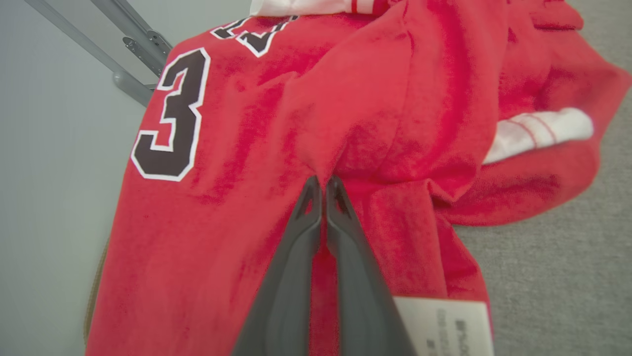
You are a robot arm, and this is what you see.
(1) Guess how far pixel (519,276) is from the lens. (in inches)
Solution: The z-distance from the camera to pixel (519,276) is 3.7 in.
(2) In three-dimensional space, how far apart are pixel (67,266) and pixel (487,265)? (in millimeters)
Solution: Straight-line distance, pixel (67,266) to pixel (487,265): 526 mm.
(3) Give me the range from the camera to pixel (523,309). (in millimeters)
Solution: The z-distance from the camera to pixel (523,309) is 91 mm.
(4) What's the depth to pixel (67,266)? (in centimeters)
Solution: Pixel (67,266) sits 34.5 cm from the camera.
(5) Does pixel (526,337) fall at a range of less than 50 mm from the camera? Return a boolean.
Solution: false
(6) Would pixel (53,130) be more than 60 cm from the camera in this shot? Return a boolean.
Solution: false
